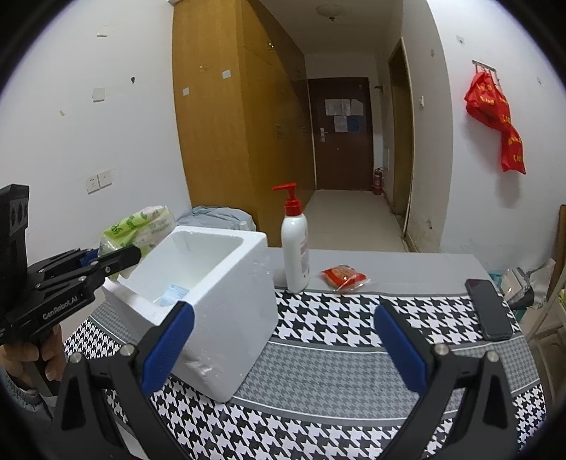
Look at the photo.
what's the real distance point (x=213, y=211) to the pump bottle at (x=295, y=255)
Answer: 131.3 cm
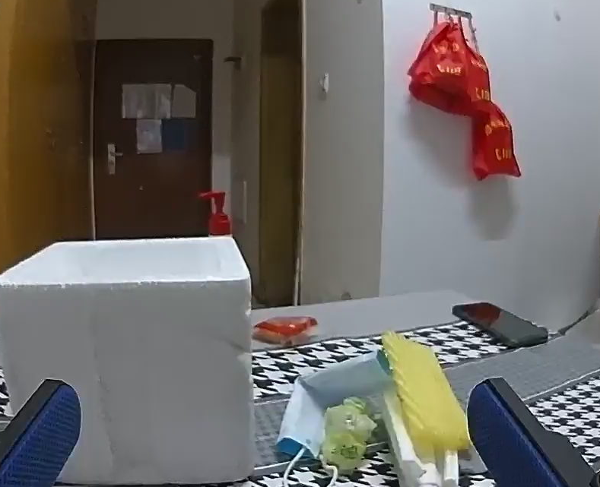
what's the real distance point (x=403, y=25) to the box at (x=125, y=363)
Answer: 159.5 cm
